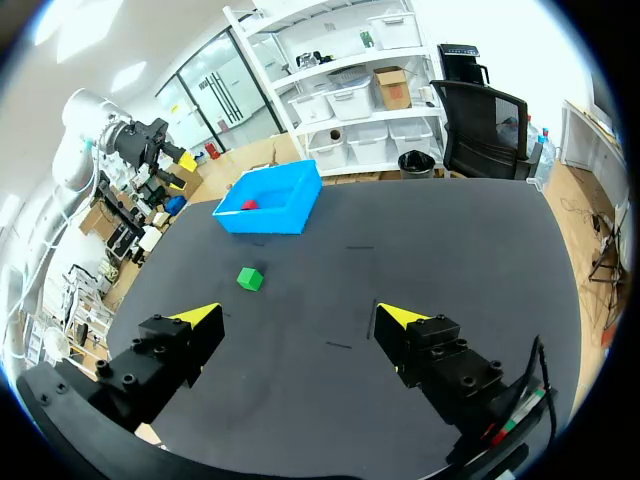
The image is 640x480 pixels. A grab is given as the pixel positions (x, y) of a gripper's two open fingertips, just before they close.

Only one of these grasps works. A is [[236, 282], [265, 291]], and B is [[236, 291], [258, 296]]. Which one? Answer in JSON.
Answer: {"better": "A", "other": "slips"}

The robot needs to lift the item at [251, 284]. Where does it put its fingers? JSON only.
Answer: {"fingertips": [[243, 294], [262, 269]]}

